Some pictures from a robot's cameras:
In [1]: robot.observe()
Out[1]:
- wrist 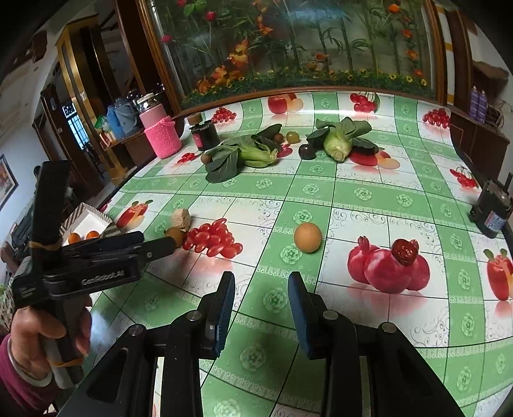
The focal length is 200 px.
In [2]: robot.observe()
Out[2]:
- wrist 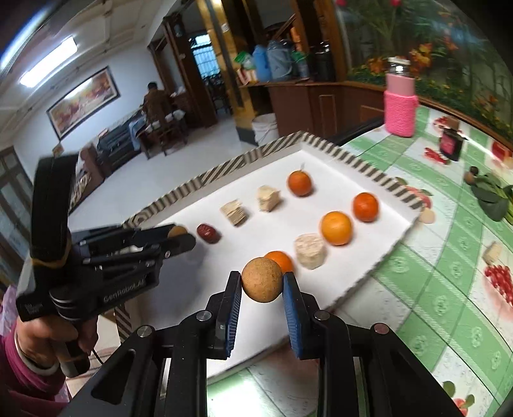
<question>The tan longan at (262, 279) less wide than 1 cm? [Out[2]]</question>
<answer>no</answer>
